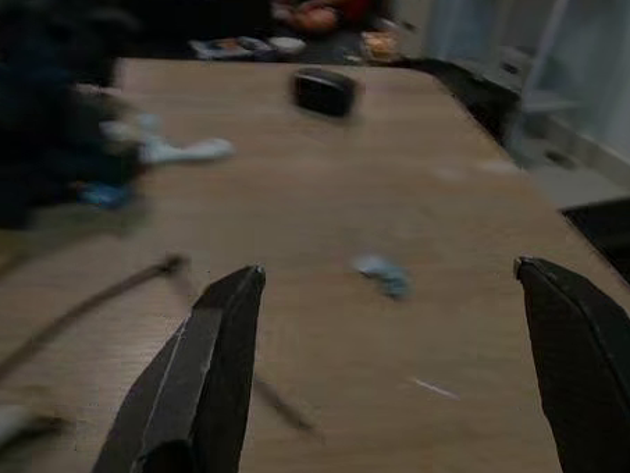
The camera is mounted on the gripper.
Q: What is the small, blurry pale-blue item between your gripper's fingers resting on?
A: The wooden tabletop
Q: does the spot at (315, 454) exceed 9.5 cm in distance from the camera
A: Yep
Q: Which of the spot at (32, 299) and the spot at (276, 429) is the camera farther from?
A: The more distant is the spot at (32, 299).
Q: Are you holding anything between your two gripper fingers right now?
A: No, your gripper fingers are open and nothing is held between them.
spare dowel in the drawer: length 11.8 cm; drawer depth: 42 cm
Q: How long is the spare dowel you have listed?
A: 11.8 cm
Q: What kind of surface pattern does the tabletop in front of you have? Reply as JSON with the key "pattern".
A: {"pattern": "wood grain"}
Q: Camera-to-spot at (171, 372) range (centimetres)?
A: Depth: 7.5 cm.
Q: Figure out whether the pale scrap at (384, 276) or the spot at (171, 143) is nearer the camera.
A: Pretty sure it's the pale scrap at (384, 276).
